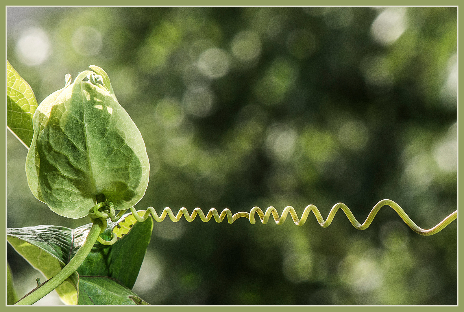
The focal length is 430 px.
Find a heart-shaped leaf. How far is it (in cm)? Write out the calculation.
Position in the image: (86, 150)
Edges: (79, 74), (87, 213)
Span in the image = √((87 - 79)² + (213 - 74)²) = 139 px
Real span ≈ 3.8 cm
Depth = focal length · real span / span in the image = 430 · 3.8 / 139 = 11.8 cm
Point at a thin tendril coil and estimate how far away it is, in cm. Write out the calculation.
Position in the image: (267, 216)
Edges: (92, 213), (457, 216)
Span in the image = √((457 - 92)² + (216 - 213)²) = 365 px
Real span ≈ 11.7 cm
Depth = focal length · real span / span in the image = 430 · 11.7 / 365 = 13.8 cm
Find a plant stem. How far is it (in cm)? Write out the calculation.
Position in the image: (66, 268)
Edges: (29, 305), (102, 224)
Span in the image = √((102 - 29)² + (305 - 224)²) = 109 px
Real span ≈ 3.0 cm
Depth = focal length · real span / span in the image = 430 · 3.0 / 109 = 11.8 cm
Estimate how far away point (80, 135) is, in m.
0.11
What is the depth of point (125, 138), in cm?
11.4
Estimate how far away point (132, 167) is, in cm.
11.7
